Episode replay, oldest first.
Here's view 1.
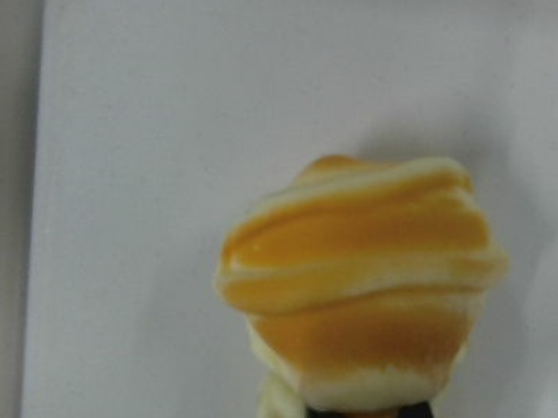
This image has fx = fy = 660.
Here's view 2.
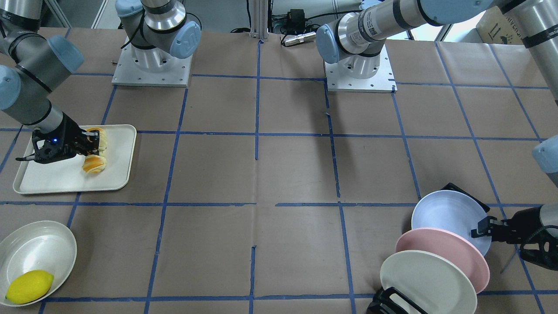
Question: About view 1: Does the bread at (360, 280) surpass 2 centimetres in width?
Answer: Yes.

